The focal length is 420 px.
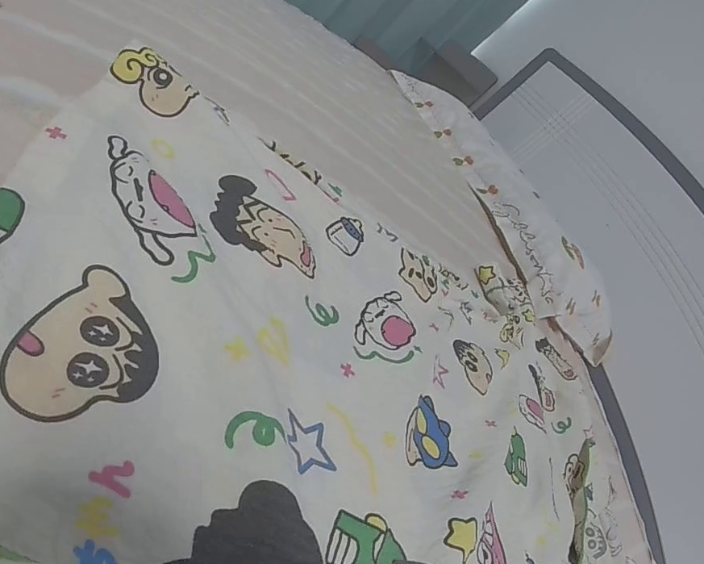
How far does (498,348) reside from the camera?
357 mm

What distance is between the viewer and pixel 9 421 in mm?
67

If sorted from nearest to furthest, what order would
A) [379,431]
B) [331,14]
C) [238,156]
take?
[379,431], [238,156], [331,14]

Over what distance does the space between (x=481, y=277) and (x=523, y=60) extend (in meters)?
1.30

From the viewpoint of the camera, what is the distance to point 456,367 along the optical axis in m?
0.28

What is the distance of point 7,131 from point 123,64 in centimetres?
7.7

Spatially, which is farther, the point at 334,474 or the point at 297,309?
the point at 297,309

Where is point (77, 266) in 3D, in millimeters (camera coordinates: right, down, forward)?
(-79, -7, 106)

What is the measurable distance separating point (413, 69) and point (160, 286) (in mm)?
1768

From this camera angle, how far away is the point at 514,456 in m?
0.28

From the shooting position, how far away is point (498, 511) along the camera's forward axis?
0.748ft

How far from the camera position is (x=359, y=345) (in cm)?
20.3

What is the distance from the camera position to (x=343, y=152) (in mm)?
382

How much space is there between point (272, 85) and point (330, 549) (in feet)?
1.22

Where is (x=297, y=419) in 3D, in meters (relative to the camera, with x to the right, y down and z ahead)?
(-0.018, 0.048, 0.143)

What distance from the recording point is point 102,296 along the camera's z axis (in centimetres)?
10.7

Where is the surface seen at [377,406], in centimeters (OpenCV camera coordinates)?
(1.3, 5.4, 18.6)

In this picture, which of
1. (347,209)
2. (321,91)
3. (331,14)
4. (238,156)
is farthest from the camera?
(331,14)

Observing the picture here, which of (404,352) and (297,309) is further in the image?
(404,352)

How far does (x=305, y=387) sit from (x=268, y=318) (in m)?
0.03

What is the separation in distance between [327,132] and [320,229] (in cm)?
18.1

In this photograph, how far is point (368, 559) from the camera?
13.1cm

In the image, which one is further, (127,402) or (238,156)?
(238,156)
